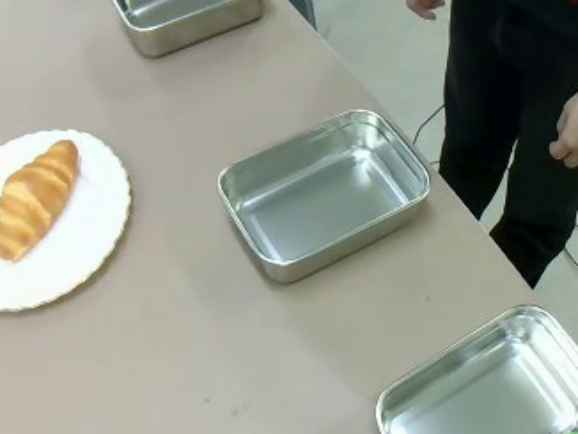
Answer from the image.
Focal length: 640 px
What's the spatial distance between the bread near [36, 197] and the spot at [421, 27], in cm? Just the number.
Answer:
179.4
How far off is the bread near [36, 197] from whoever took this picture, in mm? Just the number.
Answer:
625
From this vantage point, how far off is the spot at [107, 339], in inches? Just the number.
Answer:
23.0
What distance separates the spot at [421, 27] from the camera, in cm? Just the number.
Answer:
214.3
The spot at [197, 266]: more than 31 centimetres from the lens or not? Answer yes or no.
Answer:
yes
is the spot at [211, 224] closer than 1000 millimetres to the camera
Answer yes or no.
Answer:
yes
